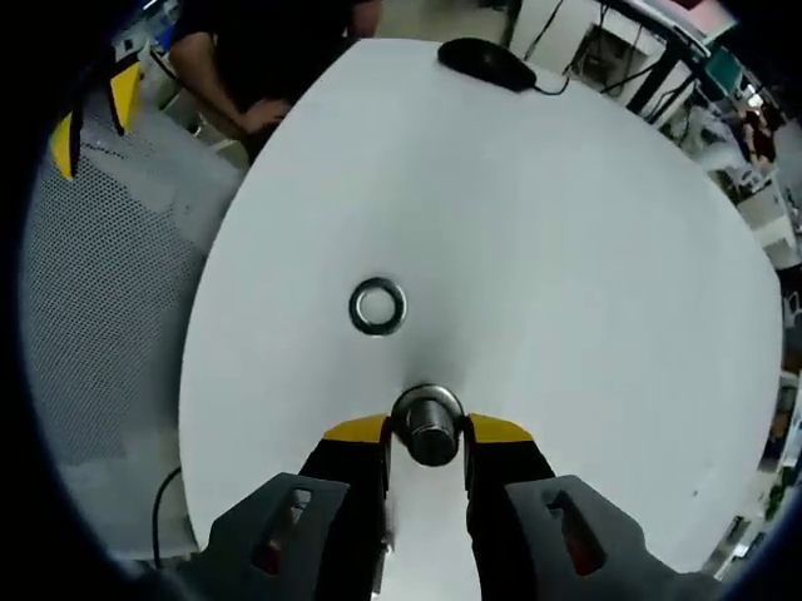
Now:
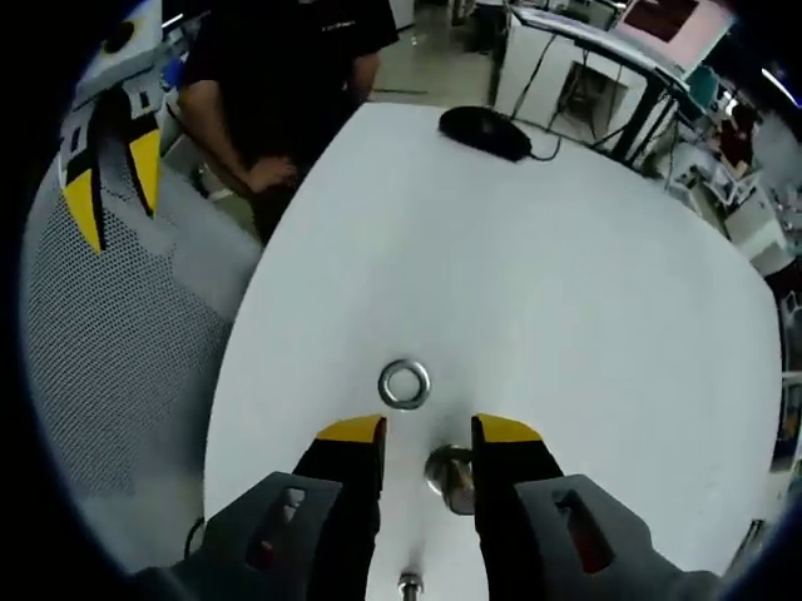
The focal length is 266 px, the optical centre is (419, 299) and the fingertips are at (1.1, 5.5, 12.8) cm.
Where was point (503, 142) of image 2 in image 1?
[505, 73]
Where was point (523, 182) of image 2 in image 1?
[526, 118]
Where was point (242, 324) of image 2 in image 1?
[219, 253]
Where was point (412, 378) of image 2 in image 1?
[387, 300]
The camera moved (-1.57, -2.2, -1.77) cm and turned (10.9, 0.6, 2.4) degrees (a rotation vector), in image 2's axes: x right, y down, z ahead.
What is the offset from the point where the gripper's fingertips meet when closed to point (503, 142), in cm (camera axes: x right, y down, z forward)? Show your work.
Same point in image 1: (505, 73)
Lens distortion: too large to triangulate
Depth ≈ 24.5 cm
Right of the camera ≈ 9.2 cm
Down from the camera ≈ -17.3 cm
From the fingertips = (right, down, depth) - fingertips = (9.2, -17.3, 24.5) - (1.1, 5.5, 12.8) = (8.1, -22.8, 11.7) cm
Between the fingers? no
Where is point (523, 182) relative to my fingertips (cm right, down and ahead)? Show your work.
Same point in image 1: (526, 118)
Lens distortion: too large to triangulate
Depth ≈ 24.7 cm
Right of the camera ≈ 11.0 cm
Down from the camera ≈ -12.4 cm
From the fingertips = (right, down, depth) - fingertips = (11.0, -12.4, 24.7) - (1.1, 5.5, 12.8) = (9.9, -17.9, 11.9) cm
Between the fingers? no
